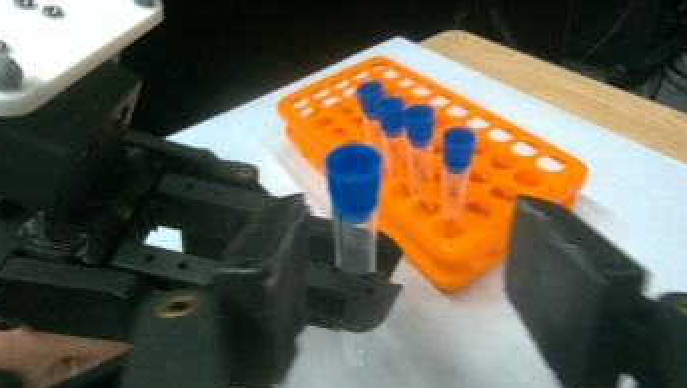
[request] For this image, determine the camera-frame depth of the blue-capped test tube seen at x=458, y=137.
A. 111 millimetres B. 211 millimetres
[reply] B
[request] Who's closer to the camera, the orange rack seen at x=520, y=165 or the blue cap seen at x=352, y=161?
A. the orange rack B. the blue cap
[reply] B
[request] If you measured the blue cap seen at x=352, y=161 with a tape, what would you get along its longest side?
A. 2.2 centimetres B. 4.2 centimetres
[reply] A
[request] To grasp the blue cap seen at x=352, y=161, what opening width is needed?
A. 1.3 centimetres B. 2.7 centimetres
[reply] A
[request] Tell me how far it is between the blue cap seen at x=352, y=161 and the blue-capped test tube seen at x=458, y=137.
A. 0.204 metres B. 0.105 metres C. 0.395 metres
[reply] B
